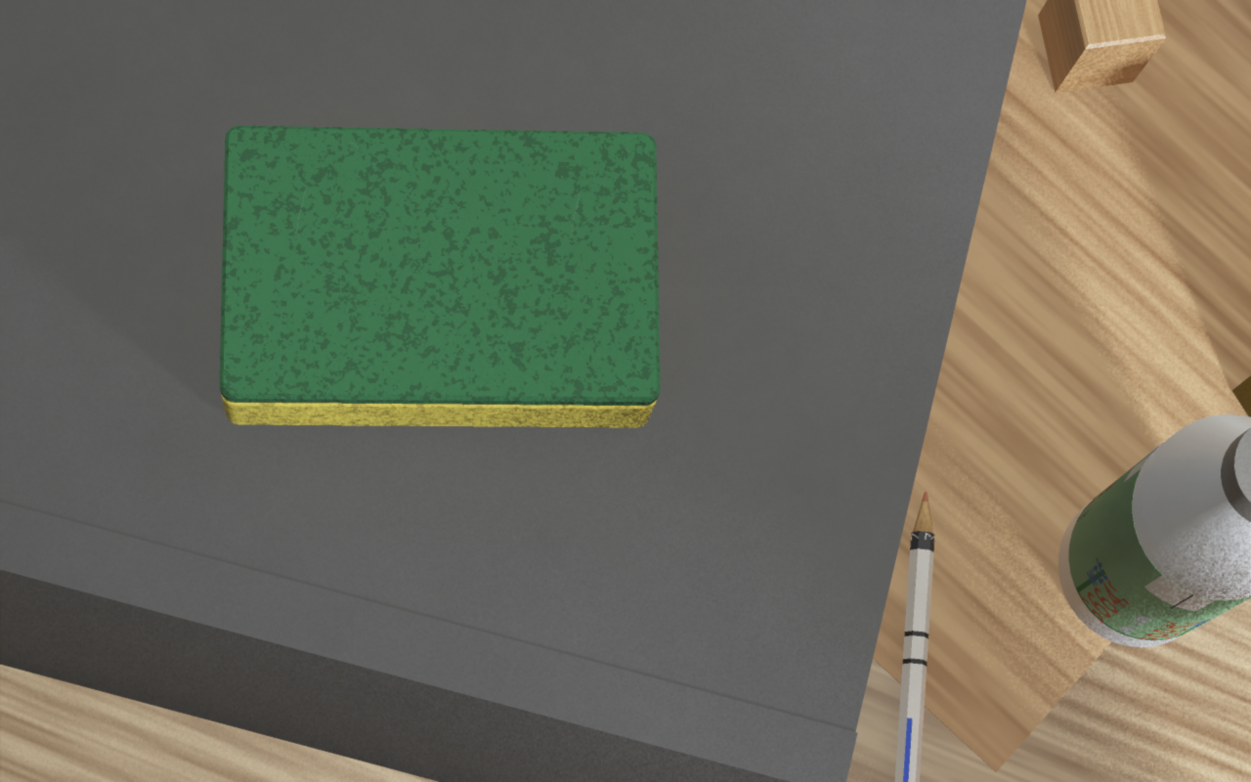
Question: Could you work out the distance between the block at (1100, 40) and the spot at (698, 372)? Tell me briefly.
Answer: 281 millimeters or so.

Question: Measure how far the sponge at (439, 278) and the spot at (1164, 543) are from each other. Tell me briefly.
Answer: About 257 millimeters apart.

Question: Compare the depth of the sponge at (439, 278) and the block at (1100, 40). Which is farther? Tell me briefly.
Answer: My answer is the block.

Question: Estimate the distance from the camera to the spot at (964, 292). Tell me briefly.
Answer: Somewhere near 938 millimeters.

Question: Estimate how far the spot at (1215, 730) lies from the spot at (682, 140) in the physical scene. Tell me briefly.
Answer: Close to 319 millimeters.

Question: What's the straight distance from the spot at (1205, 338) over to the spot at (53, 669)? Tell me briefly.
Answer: roughly 403 millimeters

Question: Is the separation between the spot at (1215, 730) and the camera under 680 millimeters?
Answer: Nope

